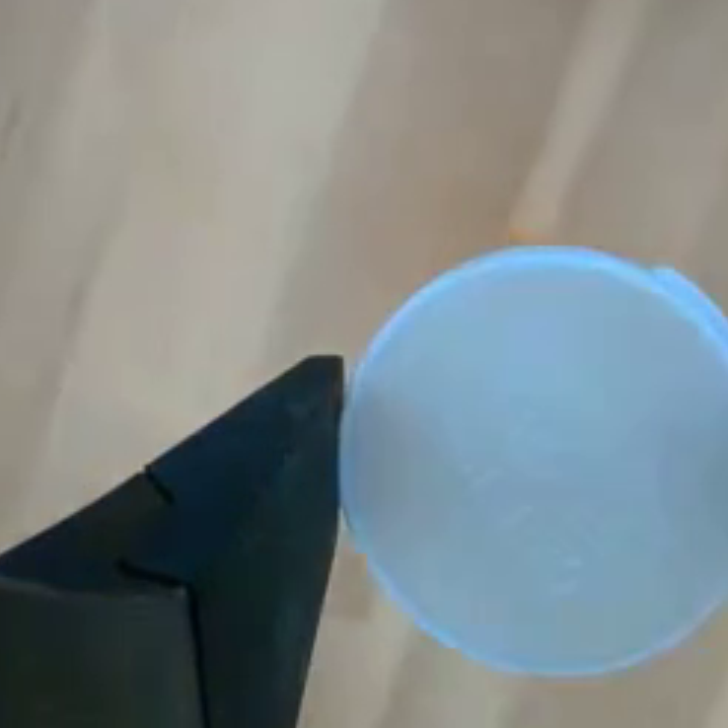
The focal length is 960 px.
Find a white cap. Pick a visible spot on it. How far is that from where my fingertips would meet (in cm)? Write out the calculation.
Where the fingertips would meet: pixel (558, 409), depth ≈ 11.0 cm
White cap: pixel (557, 460), depth ≈ 9.8 cm
Forward = object depth - fingertip depth = 9.8 - 11.0 = -1.2 cm
Right of the fingertips ≈ -0.1 cm
Down from the fingertips ≈ 0.3 cm
Straight-line distance = √(forward² + right² + down²) = √((-1.2)² + (-0.1)² + 0.3²) = 1.2 cm
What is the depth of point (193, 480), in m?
0.07
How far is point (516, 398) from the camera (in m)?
0.10
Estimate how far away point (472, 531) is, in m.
0.10
